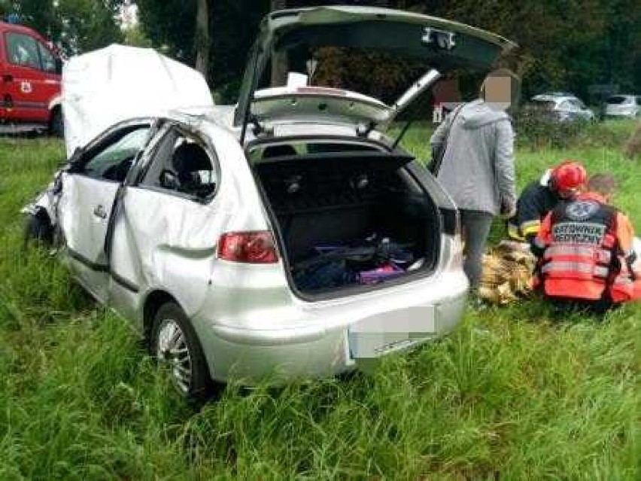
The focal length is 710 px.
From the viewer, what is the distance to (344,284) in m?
3.56

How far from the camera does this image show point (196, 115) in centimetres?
365

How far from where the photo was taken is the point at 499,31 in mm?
17469

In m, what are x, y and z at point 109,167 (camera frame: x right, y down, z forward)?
(-1.34, -0.46, 4.48)

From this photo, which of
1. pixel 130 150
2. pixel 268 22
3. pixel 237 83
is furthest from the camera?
pixel 237 83

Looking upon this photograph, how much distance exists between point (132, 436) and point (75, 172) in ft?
7.79

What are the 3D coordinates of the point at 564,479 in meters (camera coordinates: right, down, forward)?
(1.03, 1.00, 2.97)

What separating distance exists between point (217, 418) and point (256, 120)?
1418 mm

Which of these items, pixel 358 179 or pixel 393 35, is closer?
pixel 393 35

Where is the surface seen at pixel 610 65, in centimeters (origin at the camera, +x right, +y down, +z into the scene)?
(1646, -995, 4006)

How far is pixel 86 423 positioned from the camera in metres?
2.97

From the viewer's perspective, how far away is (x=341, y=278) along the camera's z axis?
362 cm

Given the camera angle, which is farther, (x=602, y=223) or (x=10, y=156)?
(x=10, y=156)

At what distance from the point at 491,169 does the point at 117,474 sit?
305cm

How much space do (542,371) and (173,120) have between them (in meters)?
2.40

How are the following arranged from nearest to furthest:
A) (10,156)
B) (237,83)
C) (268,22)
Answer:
(268,22)
(10,156)
(237,83)

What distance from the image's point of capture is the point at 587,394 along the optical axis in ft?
11.8

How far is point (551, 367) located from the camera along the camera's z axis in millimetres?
3824

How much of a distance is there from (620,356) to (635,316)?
0.80 m

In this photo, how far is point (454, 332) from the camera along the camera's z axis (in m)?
3.90

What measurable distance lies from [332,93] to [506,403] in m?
1.79

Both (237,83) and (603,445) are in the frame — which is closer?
(603,445)

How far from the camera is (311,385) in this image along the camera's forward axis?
3086 mm
